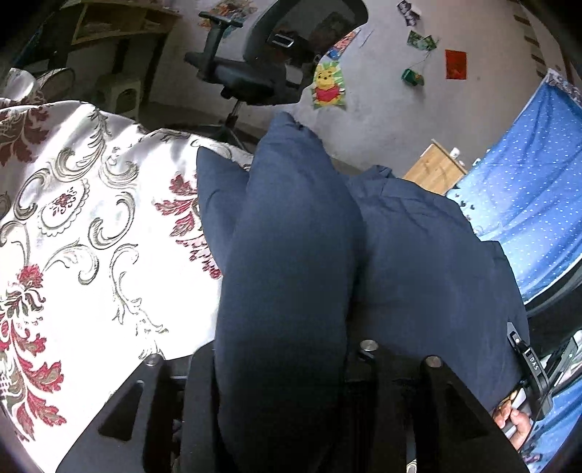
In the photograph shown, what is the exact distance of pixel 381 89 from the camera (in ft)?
4.480

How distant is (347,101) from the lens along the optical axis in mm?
1446

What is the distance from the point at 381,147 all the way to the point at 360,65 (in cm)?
82.5

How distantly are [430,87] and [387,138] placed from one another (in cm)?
69.2

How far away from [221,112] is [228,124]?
62.9cm

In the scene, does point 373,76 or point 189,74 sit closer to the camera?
point 189,74

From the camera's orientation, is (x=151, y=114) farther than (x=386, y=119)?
No

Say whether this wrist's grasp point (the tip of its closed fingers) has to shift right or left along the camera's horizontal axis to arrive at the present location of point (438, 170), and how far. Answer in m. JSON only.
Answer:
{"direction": "right", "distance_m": 0.836}

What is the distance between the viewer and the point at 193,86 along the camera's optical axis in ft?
3.755

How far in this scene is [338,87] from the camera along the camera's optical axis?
1345 mm

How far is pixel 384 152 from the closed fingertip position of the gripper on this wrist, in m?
2.159

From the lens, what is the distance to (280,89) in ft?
2.200

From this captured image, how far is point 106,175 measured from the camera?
186 mm

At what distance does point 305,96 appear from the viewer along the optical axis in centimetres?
138.4

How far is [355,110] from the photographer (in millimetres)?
1511

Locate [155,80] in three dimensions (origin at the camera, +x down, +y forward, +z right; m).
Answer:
(-1.141, 1.003, -0.945)

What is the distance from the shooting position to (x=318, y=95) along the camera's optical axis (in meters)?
1.389

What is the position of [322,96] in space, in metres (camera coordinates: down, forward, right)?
(-1.114, 1.396, 0.229)

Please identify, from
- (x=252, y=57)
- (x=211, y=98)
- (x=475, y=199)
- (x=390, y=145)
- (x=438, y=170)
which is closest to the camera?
(x=252, y=57)

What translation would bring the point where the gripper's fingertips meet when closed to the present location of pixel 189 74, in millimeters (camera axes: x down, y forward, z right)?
(-1191, 932, -699)

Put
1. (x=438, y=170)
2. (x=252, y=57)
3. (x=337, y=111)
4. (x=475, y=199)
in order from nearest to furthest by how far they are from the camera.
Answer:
(x=252, y=57) → (x=475, y=199) → (x=438, y=170) → (x=337, y=111)

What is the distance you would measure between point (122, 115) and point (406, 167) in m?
2.491

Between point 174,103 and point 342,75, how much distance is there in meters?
1.242

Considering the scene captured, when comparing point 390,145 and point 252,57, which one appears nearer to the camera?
point 252,57

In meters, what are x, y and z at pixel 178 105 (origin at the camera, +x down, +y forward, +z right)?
(-1.006, 1.223, -0.825)

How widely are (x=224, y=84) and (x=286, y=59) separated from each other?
241 millimetres
